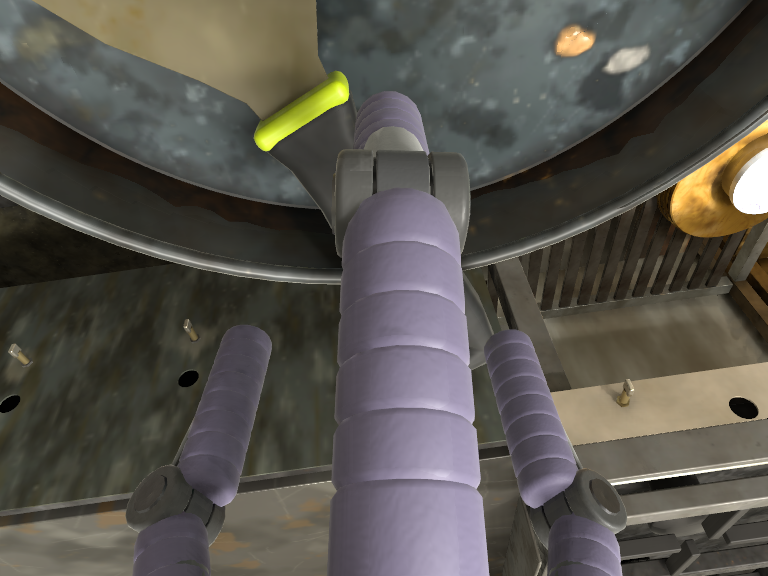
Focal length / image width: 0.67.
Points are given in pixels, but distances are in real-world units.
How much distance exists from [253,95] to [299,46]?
1.9cm

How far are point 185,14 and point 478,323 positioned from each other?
0.437 ft

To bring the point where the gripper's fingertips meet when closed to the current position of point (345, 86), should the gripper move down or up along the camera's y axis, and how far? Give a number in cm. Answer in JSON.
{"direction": "up", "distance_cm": 6.0}

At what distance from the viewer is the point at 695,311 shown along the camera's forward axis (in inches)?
57.07

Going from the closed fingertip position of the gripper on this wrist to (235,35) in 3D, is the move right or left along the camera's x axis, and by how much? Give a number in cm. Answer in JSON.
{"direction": "left", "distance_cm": 4.0}

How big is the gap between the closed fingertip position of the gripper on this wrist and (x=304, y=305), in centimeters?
57.6

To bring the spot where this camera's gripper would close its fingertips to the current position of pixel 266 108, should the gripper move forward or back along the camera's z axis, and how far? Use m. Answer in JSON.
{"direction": "forward", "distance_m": 0.022}

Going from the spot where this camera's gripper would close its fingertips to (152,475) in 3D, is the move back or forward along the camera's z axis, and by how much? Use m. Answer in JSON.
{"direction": "back", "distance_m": 0.019}

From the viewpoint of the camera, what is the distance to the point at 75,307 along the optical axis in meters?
0.74

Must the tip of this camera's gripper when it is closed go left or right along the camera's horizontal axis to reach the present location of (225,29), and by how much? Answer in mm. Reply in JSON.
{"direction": "left", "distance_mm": 42}

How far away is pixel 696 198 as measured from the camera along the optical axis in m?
1.11

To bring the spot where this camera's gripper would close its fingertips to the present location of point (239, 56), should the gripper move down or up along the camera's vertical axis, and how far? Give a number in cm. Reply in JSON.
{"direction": "up", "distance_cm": 6.8}

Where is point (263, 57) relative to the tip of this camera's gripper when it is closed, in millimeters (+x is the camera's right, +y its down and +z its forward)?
(-33, -68, 15)

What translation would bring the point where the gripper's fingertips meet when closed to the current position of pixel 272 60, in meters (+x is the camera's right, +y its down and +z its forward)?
(-0.031, -0.068, 0.016)

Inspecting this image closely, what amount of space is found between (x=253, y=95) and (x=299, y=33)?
2.2 centimetres

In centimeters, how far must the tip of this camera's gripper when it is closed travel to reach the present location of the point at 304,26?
7.9

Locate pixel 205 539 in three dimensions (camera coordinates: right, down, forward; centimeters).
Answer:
(-3.6, 5.0, 10.5)

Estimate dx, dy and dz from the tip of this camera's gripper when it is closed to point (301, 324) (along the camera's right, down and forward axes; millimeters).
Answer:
(-106, 43, 543)

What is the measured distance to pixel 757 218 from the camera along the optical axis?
1.17 m

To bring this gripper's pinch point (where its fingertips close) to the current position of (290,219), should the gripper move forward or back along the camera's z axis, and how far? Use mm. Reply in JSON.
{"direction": "forward", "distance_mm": 83}
